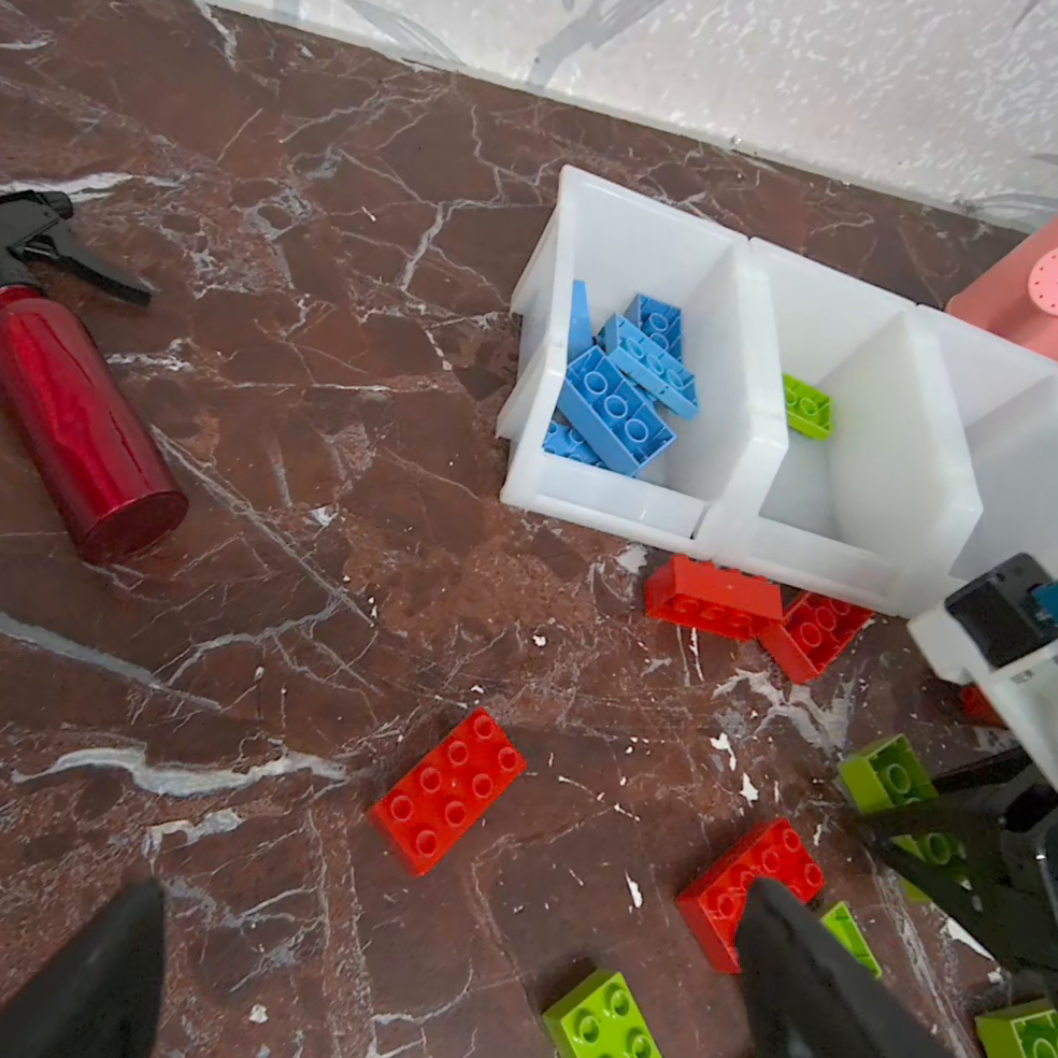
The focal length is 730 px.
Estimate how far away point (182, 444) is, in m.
0.354
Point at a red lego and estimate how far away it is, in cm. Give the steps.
Pixel: (465, 773)
Edges: (395, 844), (507, 737)
Span in pixels = sqrt((507 - 395)**2 + (844 - 737)**2) = 155 px
True span ~ 6.4 cm
Distance from the camera = focal length * true span / span in pixels = 730 * 6.4 / 155 = 30.1 cm
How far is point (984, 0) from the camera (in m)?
0.575
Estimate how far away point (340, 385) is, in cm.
39.6
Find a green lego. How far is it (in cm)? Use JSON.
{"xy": [809, 405], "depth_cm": 48.4}
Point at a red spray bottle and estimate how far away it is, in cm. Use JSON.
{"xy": [113, 486], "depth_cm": 28.9}
